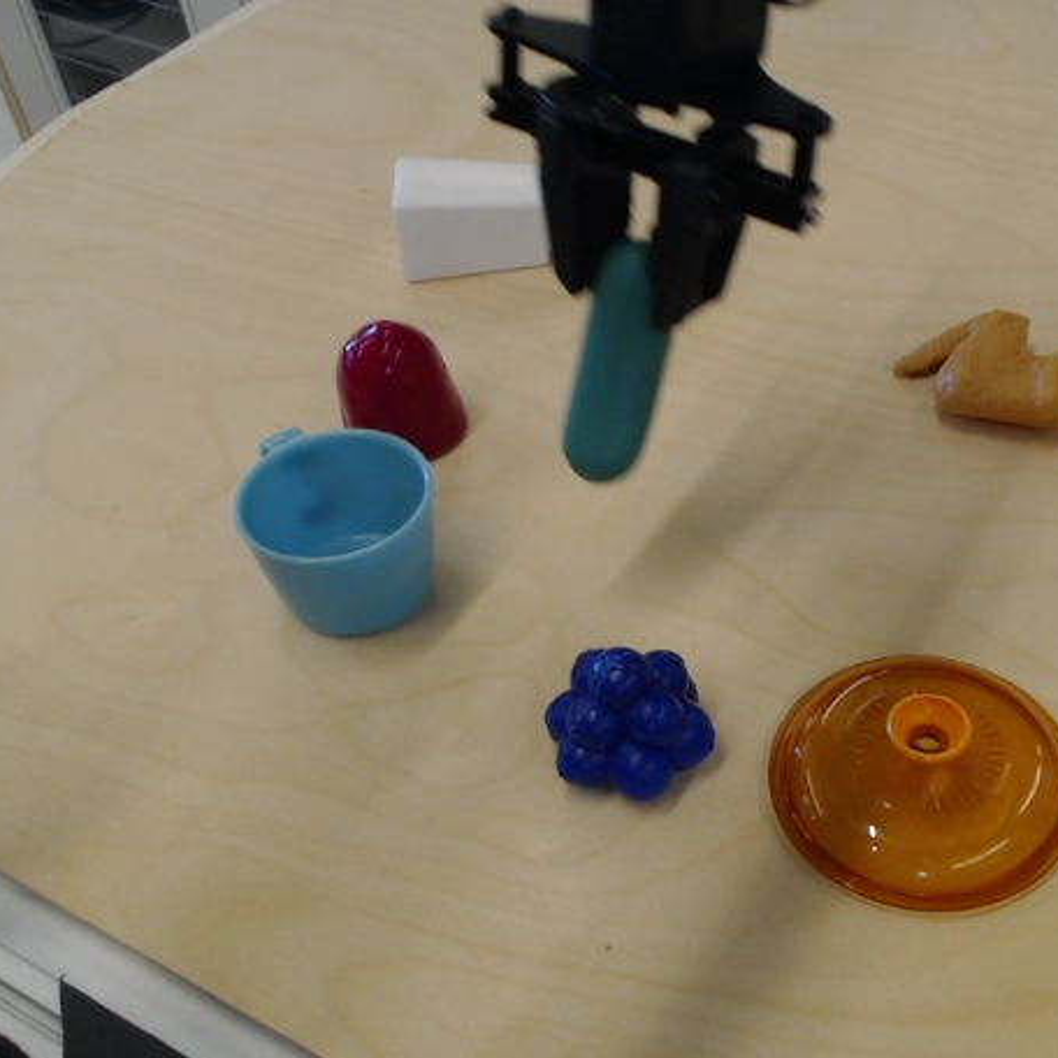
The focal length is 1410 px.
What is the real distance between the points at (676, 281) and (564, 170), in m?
0.042
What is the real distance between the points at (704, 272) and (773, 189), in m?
0.045
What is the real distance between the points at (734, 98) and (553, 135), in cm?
5.2
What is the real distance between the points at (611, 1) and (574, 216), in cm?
6.0
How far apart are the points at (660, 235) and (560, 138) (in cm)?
3.7
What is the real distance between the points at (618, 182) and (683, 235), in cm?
4.3
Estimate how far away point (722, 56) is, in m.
0.363
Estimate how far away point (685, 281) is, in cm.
37.6
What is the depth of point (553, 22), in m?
0.379
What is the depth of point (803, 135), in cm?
34.3
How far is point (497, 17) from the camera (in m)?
0.377
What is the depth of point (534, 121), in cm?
37.4
